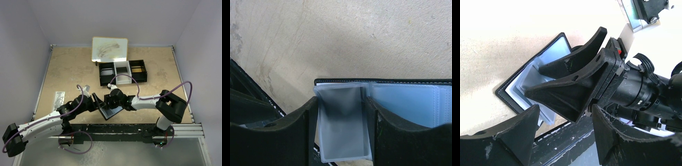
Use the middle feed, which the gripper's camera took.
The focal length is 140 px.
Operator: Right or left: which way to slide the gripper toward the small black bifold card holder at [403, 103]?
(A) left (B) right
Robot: (B) right
